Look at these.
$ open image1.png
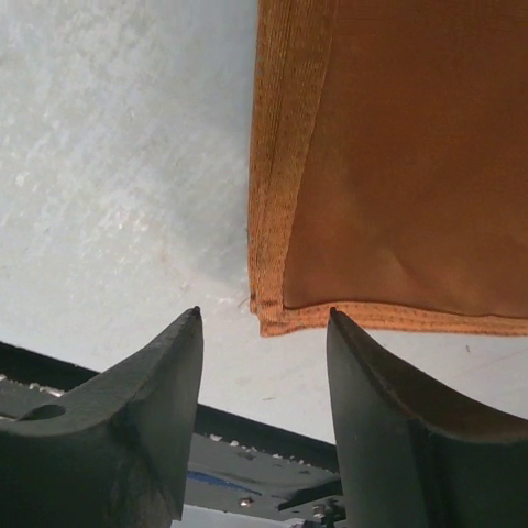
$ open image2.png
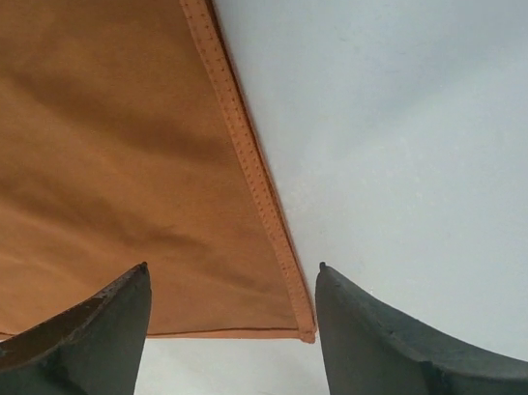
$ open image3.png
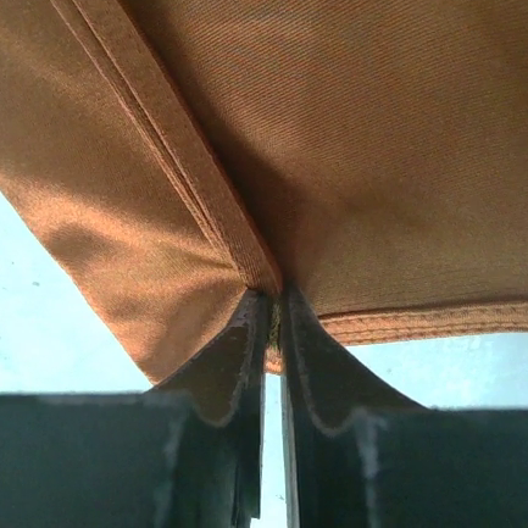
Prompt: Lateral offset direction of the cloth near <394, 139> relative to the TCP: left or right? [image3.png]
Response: Right

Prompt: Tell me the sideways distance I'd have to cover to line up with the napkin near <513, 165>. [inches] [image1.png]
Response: 2.6 inches right

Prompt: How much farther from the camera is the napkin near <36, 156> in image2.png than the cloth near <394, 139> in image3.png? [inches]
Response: 2.8 inches

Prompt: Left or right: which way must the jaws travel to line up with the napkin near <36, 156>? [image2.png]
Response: Left

